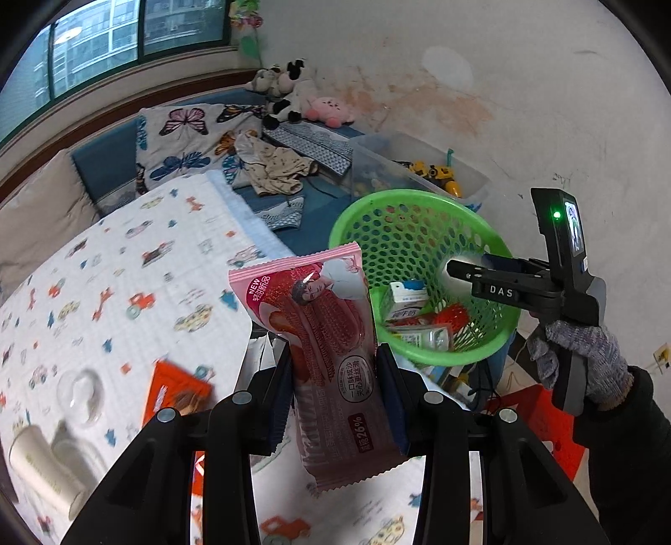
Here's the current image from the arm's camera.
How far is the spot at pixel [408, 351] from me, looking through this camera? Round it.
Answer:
Approximately 0.24m.
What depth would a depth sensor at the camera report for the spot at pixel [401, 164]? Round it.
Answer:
Approximately 0.80m.
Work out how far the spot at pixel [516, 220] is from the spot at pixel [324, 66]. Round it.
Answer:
Approximately 1.08m.
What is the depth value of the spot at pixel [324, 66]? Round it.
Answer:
Approximately 0.90m.
